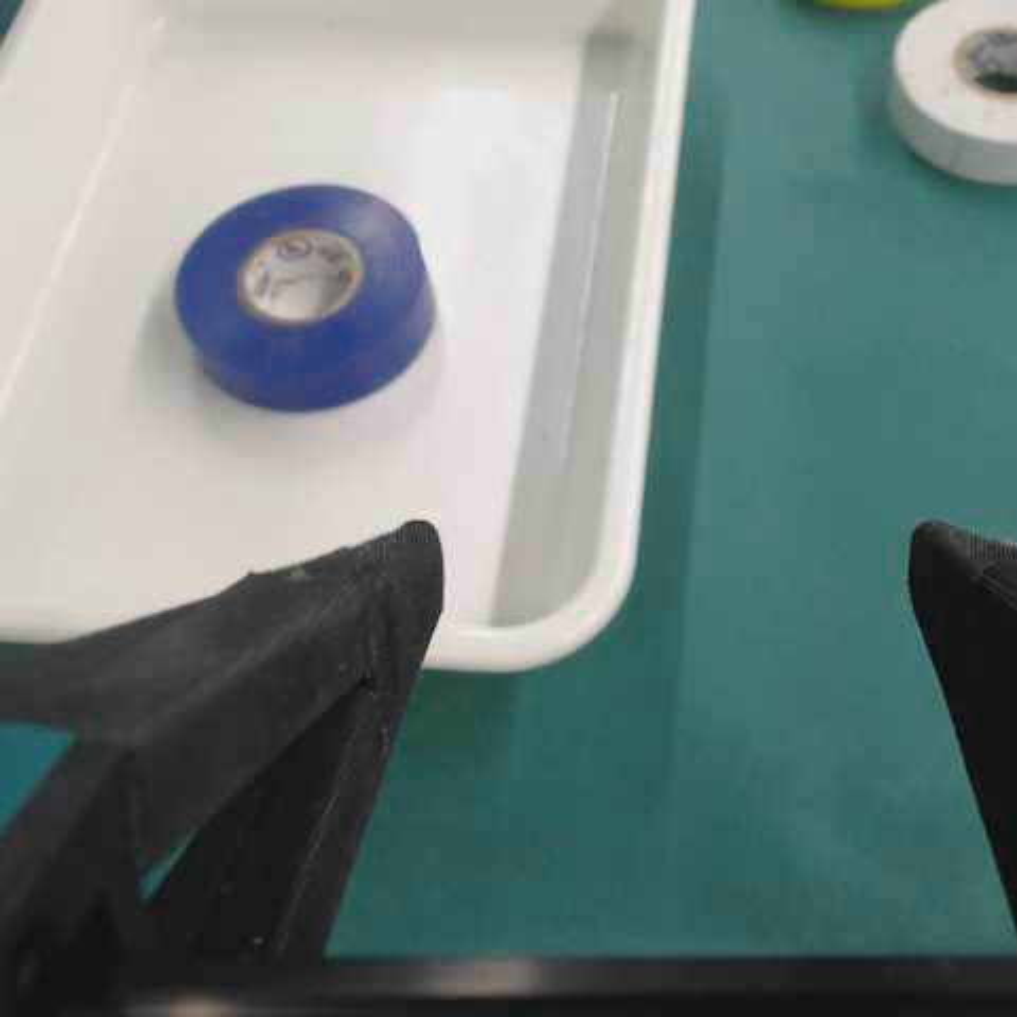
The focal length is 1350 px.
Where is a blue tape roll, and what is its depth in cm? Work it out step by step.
Location: (304, 295)
Endpoints: (190, 337), (422, 260)
Apparent span = √((422 − 190)² + (337 − 260)²) = 244 px
Actual span ≈ 7.2 cm
Distance = focal length × actual span / apparent span = 1350 × 7.2 / 244 = 39.8 cm
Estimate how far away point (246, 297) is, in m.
0.40
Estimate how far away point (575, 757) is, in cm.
34.9
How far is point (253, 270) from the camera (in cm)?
41.2
